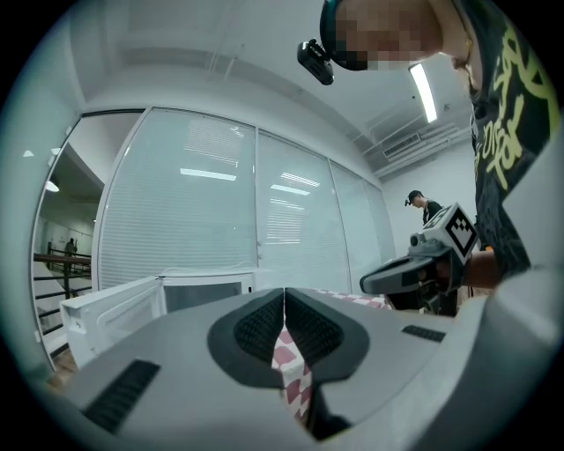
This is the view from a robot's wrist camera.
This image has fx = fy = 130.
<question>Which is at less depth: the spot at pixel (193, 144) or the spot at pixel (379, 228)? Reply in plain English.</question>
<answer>Weighing the spot at pixel (193, 144) against the spot at pixel (379, 228) for camera distance, the nearer is the spot at pixel (193, 144).</answer>
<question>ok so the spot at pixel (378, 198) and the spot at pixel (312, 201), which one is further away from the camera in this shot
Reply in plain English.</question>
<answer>As for the spot at pixel (378, 198) and the spot at pixel (312, 201), the farther away is the spot at pixel (378, 198).</answer>
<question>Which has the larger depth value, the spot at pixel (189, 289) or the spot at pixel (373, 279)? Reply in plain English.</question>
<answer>Out of the spot at pixel (189, 289) and the spot at pixel (373, 279), the one further from the camera is the spot at pixel (189, 289).</answer>
